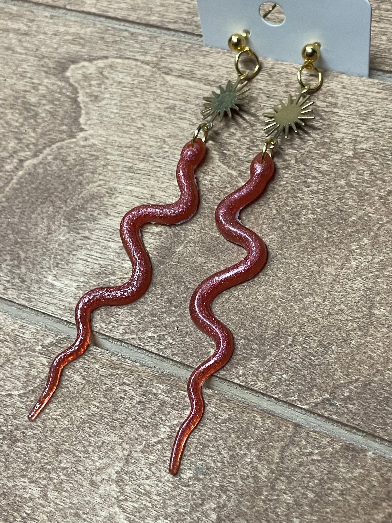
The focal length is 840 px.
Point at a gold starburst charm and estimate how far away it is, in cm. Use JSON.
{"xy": [289, 115], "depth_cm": 18.5}
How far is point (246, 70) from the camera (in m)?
0.194
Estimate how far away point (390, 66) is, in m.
0.186
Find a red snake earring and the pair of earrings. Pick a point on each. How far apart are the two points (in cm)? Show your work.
Red snake earring: pixel (247, 241), depth ≈ 17.8 cm
Pair of earrings: pixel (185, 213), depth ≈ 18.3 cm
Offset in the image plane ≈ 1.5 cm
Depth offset = 18.3 − 17.8 = 0.5 cm
Straight-line distance = √(offset in the image plane² + depth offset²) = √(1.5² + 0.5²) = 1.6 cm
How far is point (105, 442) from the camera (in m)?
0.172
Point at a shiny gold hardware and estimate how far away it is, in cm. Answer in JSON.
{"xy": [230, 89], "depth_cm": 18.9}
